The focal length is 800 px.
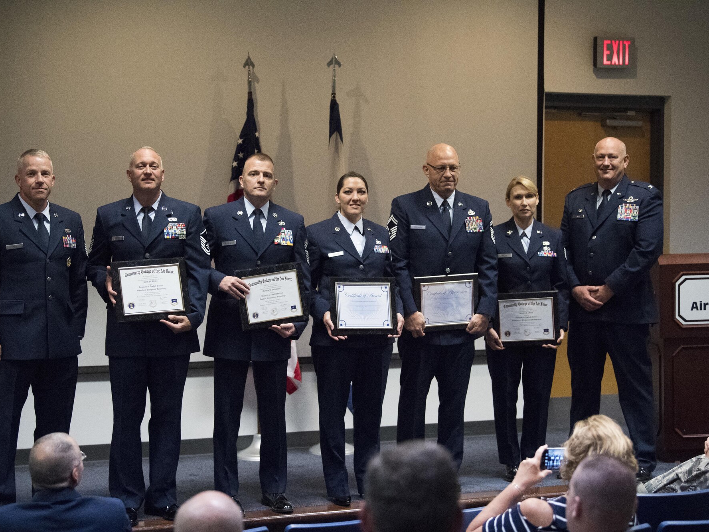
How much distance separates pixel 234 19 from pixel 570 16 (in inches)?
102

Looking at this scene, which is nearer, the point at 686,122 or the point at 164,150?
the point at 164,150

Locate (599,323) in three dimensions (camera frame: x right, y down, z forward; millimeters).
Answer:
(1479, 346, 4871)

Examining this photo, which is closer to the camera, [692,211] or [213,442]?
[213,442]

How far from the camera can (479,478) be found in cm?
477

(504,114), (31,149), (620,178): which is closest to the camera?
(31,149)

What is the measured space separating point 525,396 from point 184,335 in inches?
82.3

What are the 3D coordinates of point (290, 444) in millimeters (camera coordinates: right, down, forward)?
(-451, 1261, 5666)

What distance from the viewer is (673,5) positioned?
6418 mm

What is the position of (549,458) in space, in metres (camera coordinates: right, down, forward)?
(0.60, 0.59, 2.48)

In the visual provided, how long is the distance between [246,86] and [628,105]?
10.1ft

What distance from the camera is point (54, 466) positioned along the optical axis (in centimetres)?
238

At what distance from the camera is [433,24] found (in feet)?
19.6

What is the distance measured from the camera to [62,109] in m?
5.23

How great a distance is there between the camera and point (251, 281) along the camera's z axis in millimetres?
3997

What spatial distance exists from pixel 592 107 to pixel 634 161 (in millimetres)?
572

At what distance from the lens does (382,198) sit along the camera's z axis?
588cm

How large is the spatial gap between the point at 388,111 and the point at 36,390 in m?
3.13

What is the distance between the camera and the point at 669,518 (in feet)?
9.57

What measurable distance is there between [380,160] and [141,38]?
1858 mm

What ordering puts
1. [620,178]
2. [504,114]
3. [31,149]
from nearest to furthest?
[31,149]
[620,178]
[504,114]

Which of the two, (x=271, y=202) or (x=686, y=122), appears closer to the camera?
(x=271, y=202)

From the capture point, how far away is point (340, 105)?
576 cm
